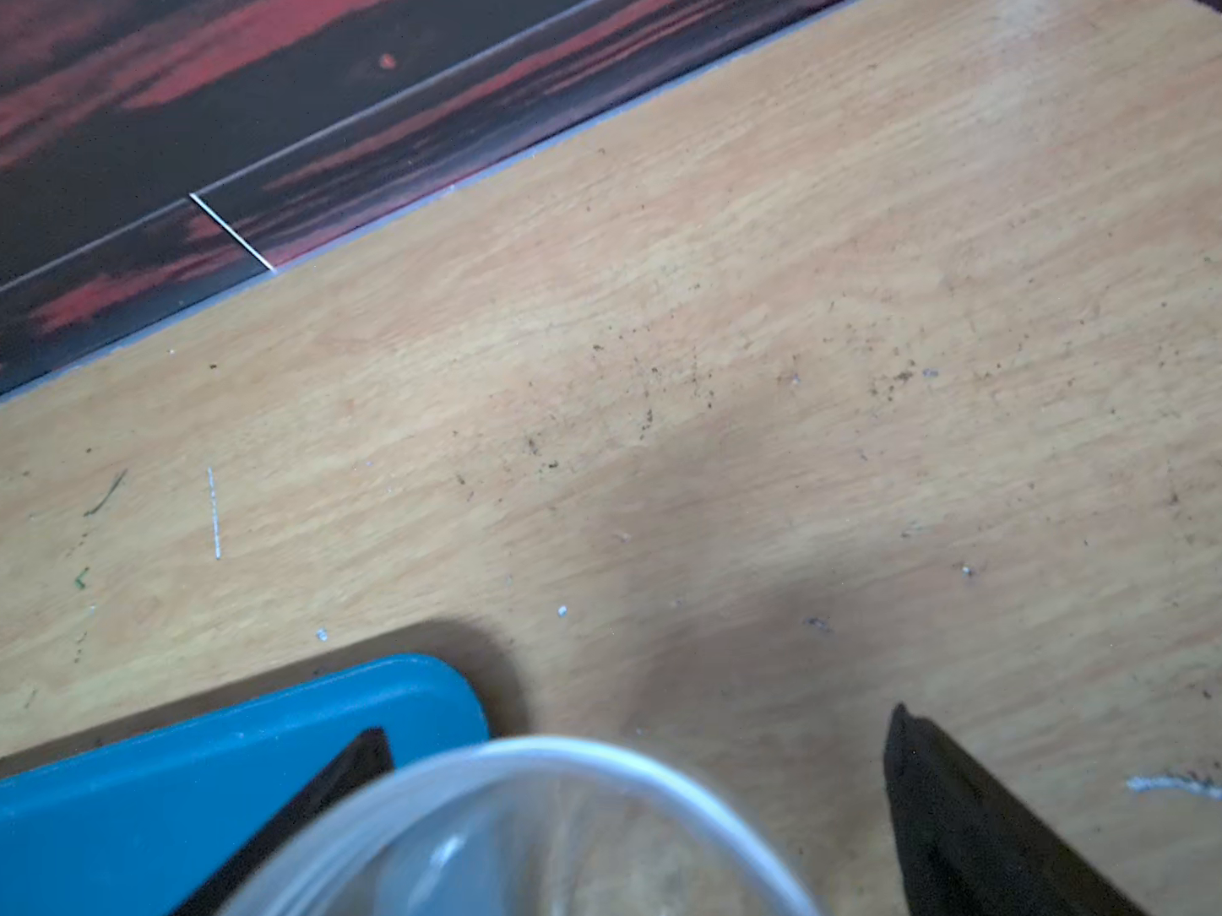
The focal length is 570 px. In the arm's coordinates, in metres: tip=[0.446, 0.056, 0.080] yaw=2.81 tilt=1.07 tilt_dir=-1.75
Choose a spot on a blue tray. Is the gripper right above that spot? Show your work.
Blue tray: pixel (69, 852)
Where the gripper would land: (706, 785)
Error right in the image ≈ -0.212 m
Error up in the image ≈ -0.017 m
Image right, in the arm's axes = (cos(yaw), sin(yaw)) = (cos(2.81), sin(2.81)) = (-0.946, 0.326)
Image up, in the arm's axes = (-sin(yaw), cos(yaw)) = (-0.326, -0.946)
Move = error right × image right + error up × image up = -0.212 × (-0.946, 0.326) + (-0.017) × (-0.326, -0.946) = (0.206, -0.053) m
New position = tip + move = (0.446, 0.056) + (0.206, -0.053) = (0.652, 0.003) m
Distance to move = √(0.206² + (-0.053)²) = 0.213 m
Lined up (within 0.02 m)? 0.213 ≥ 0.02, so no
